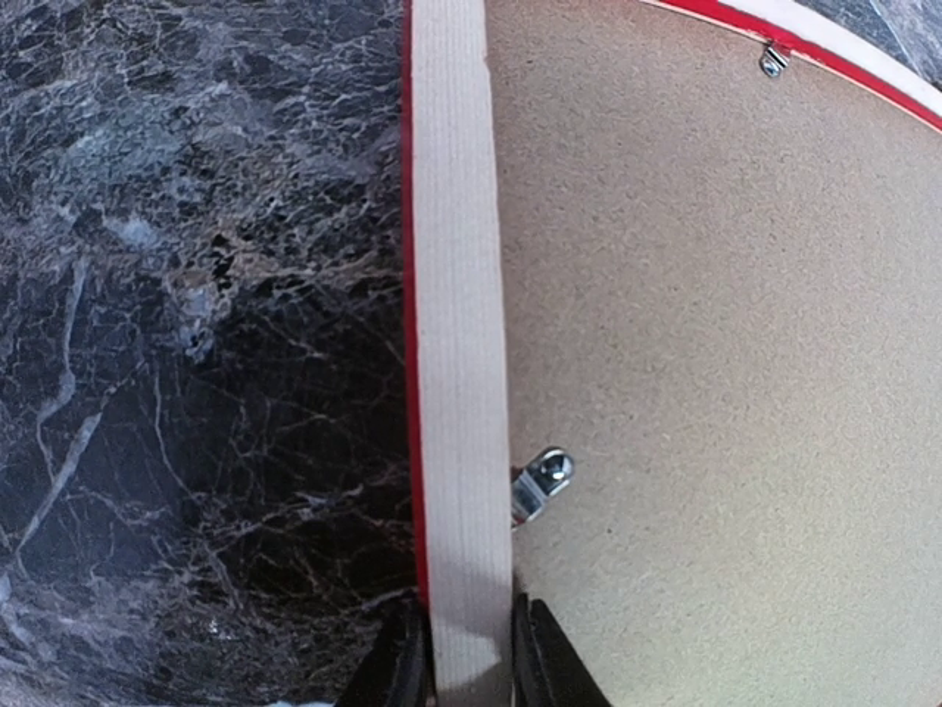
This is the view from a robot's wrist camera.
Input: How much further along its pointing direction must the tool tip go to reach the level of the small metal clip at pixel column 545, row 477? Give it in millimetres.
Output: 20 millimetres
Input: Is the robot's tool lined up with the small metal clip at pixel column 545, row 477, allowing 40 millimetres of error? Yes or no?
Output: yes
